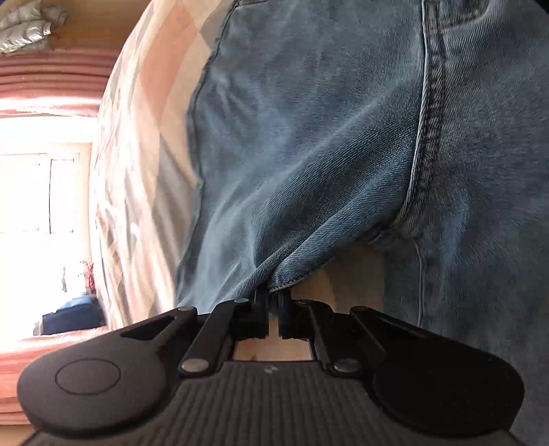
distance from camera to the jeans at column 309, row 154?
Approximately 12.7 centimeters.
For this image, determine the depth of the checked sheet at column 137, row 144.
Approximately 34.0 centimeters.
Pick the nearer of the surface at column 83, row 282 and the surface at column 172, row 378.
The surface at column 172, row 378.
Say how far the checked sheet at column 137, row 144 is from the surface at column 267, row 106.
Approximately 27.4 centimeters.
